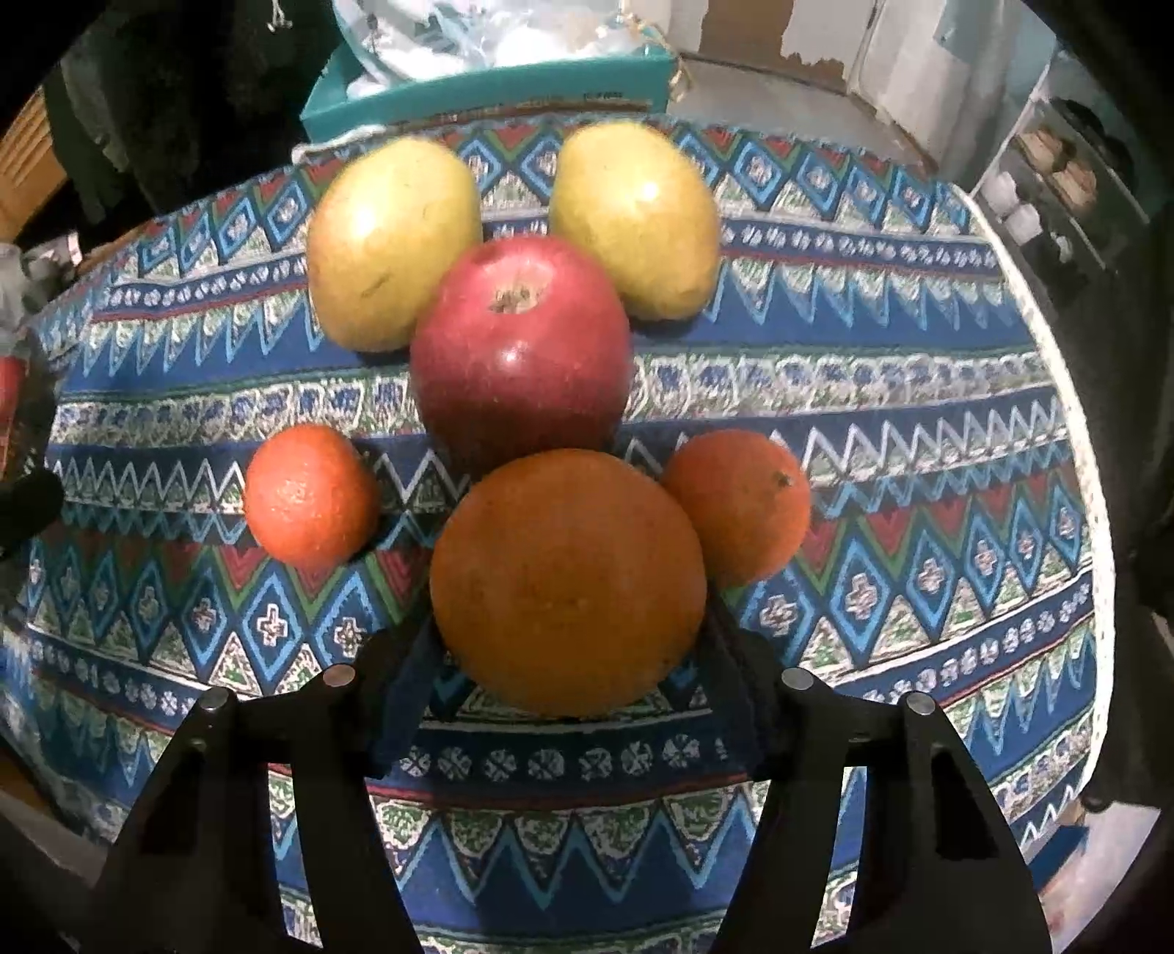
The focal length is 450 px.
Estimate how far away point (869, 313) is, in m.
0.169
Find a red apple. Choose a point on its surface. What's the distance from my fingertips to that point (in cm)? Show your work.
Where the fingertips would meet: at (571, 599), depth: about 12.9 cm
Red apple: at (523, 339), depth: about 10.7 cm
Ahead = object depth - fingertip depth = 10.7 - 12.9 = -2.2 cm
Right of the fingertips: about -1.2 cm
Down from the fingertips: about -6.9 cm
Straight-line distance = sqrt(ahead^2 + right^2 + down^2) = sqrt((-2.2)^2 + (-1.2)^2 + (-6.9)^2) = 7.3 cm
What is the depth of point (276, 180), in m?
0.180
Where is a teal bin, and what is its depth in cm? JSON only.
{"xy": [507, 87], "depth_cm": 28.3}
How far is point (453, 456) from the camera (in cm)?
12.8
